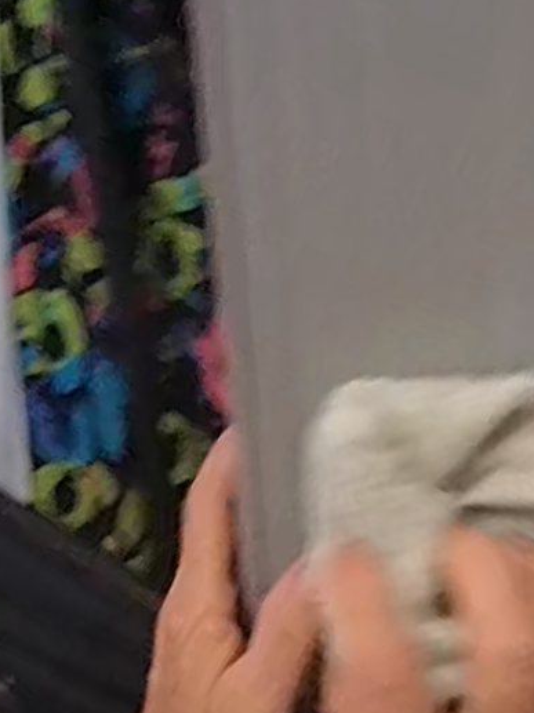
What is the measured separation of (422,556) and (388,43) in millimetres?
149

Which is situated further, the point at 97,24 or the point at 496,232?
the point at 97,24

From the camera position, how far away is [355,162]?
0.294 metres

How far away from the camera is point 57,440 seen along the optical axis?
1.567 feet

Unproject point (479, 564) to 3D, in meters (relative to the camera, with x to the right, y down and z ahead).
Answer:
(0.059, 0.057, 0.297)

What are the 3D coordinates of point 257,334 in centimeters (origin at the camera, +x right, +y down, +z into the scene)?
(-0.3, -0.8, 32.1)

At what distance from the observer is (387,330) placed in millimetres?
315

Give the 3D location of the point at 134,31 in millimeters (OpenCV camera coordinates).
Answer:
(-55, -135, 390)

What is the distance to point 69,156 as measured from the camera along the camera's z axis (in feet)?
1.352

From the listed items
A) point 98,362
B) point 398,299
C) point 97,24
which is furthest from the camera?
point 98,362

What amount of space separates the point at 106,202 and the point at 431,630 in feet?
0.712

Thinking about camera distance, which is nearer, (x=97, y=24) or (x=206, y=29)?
(x=206, y=29)

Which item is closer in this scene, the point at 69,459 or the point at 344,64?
the point at 344,64

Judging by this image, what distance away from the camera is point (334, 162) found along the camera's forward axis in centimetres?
29.4

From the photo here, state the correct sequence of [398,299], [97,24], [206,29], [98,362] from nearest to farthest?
[206,29]
[398,299]
[97,24]
[98,362]

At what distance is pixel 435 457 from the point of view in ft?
1.004

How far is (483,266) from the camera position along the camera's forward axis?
0.305 meters

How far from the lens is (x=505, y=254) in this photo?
0.303m

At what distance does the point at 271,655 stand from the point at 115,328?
167 mm

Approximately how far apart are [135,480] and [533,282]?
0.235m

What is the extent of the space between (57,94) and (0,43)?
0.036 m

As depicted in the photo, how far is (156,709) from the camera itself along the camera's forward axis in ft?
1.144

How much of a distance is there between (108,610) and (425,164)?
29.0cm
